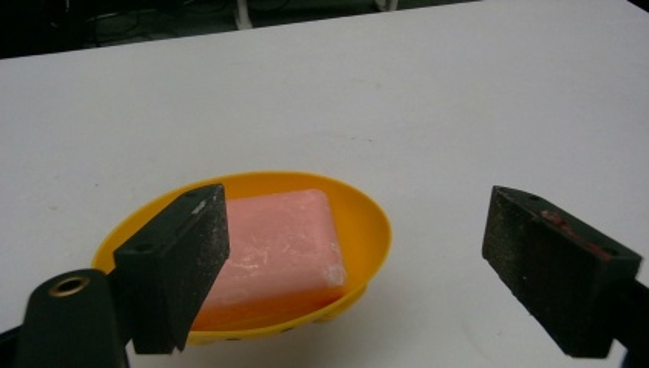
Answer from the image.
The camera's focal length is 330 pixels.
Point (458, 94) — depth, in cm?
About 30.5 centimetres

Estimate the distance from the camera to the yellow soap dish seen at (368, 223). Measure in cm.
About 16.6 centimetres

Estimate how far from the lens point (473, 261) is. Measure in cm.
About 20.8 centimetres

In this picture, how far from the camera is point (271, 144), in cm?
About 25.3 centimetres

is point (35, 198) closer than 10 centimetres to the camera
No

Point (239, 305) is how far from the camera, in cm?
About 13.6 centimetres

Which object, point (290, 278) or point (360, 181), has more distance to the camera?
Point (360, 181)

